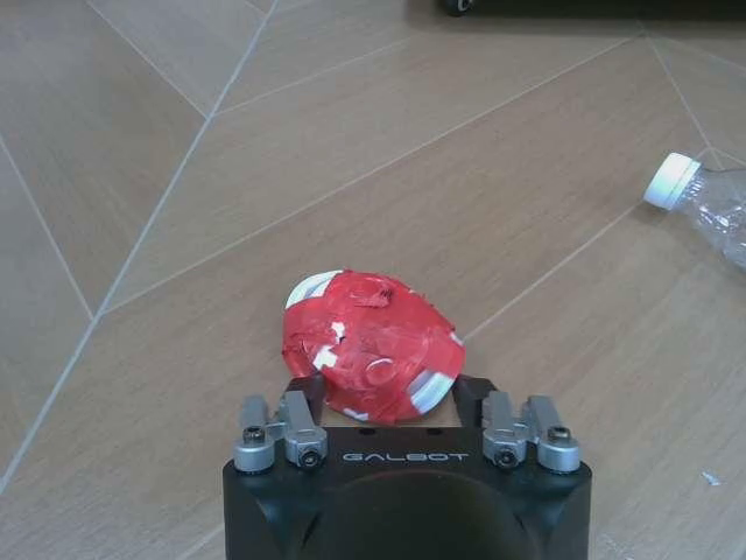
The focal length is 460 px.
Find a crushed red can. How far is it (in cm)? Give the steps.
Pixel: (371, 347)
Endpoints: (290, 294), (443, 396)
Span in pixels = sqrt((443 - 290)^2 + (396 - 294)^2) = 184 px
True span ≈ 8.4 cm
Distance = focal length * true span / span in pixels = 460 * 8.4 / 184 = 21.0 cm
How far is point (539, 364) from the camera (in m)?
0.240
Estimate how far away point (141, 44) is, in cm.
46.0
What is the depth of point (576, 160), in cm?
34.3
